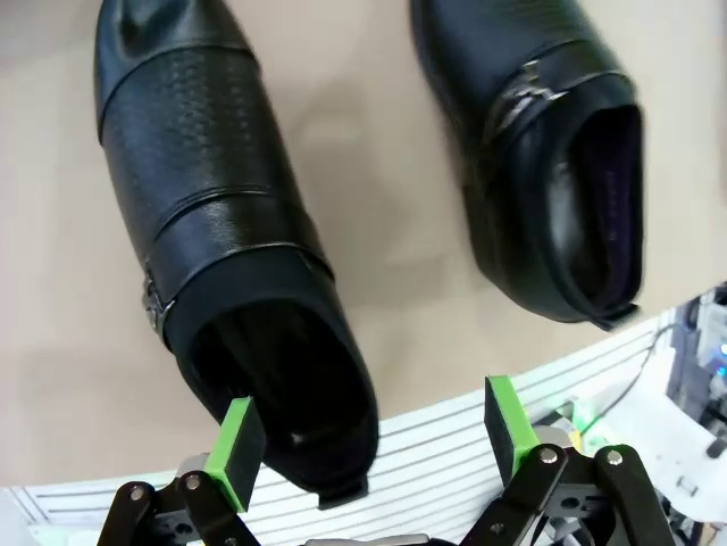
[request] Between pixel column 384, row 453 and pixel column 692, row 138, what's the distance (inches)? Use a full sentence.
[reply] Going straight from pixel column 384, row 453 to pixel column 692, row 138 covers 18.9 inches.
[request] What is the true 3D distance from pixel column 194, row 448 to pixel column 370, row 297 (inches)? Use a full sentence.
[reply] The straight-line distance between pixel column 194, row 448 and pixel column 370, row 297 is 6.2 inches.
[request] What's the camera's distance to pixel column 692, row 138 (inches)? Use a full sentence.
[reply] The picture puts pixel column 692, row 138 at a depth of 11.1 inches.
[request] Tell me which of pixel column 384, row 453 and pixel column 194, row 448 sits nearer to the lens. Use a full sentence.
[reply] The nearer to the camera, of pixel column 384, row 453 and pixel column 194, row 448, is pixel column 194, row 448.
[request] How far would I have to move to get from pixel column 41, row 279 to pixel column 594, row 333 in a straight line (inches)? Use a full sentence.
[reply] The actual distance between pixel column 41, row 279 and pixel column 594, row 333 is close to 15.9 inches.
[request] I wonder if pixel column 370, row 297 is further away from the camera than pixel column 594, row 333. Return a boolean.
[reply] False
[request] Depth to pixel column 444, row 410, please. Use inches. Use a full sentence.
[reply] From the viewpoint of this photo, pixel column 444, row 410 is 18.6 inches away.
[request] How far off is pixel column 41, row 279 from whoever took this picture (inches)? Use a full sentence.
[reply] From the viewpoint of this photo, pixel column 41, row 279 is 7.4 inches away.
